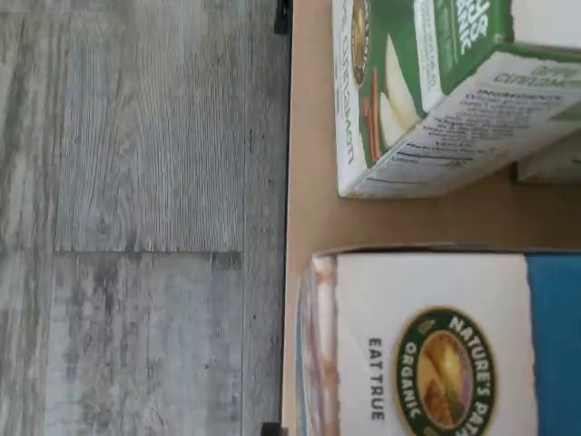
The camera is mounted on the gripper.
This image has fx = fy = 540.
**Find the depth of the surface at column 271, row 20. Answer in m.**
0.427

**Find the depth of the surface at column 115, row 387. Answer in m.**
0.379

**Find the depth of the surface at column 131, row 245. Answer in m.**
0.393

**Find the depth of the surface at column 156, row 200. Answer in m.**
0.400

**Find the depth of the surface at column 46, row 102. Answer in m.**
0.404

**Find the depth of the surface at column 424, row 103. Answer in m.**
0.176

